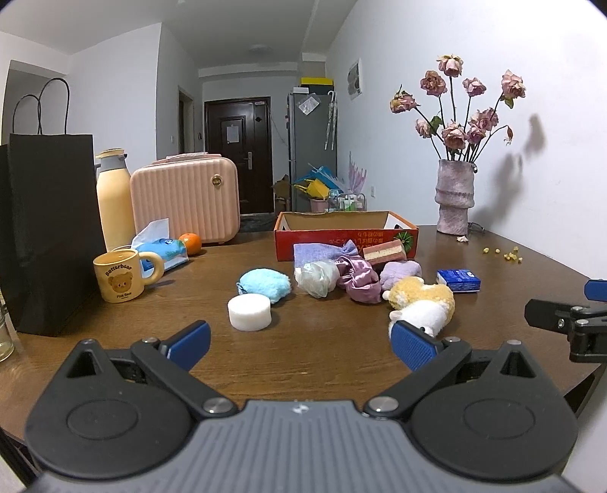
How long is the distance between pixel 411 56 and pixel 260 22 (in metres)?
2.33

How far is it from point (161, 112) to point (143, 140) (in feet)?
1.25

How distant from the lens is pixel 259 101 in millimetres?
4464

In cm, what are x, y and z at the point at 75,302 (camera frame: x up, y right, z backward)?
(-9.0, -41.4, -39.1)

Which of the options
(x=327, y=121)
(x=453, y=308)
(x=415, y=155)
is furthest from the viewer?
(x=327, y=121)

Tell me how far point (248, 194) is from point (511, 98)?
4.77m

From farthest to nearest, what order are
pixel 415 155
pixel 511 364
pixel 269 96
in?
pixel 269 96 > pixel 415 155 > pixel 511 364

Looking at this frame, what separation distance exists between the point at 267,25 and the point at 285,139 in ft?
7.54

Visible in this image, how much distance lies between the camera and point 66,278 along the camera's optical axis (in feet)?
1.21

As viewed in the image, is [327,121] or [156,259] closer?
[156,259]

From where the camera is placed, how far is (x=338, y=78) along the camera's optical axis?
9.158 feet

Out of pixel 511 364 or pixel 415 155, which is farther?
pixel 415 155

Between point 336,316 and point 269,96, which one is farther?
point 269,96

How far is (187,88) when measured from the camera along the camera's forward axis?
341.2 cm

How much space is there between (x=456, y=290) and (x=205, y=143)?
4995mm

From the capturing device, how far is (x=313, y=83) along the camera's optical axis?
3025 millimetres

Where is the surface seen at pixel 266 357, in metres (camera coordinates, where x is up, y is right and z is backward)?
(-0.125, -0.042, -0.323)

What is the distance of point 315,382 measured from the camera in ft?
0.93

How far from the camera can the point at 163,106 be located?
2.58m

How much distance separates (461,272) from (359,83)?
2.26 m

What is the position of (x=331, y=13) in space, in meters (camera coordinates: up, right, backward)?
(2.482, 0.303, -2.146)

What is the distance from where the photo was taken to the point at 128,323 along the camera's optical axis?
0.38m

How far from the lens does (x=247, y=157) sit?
4.77 meters
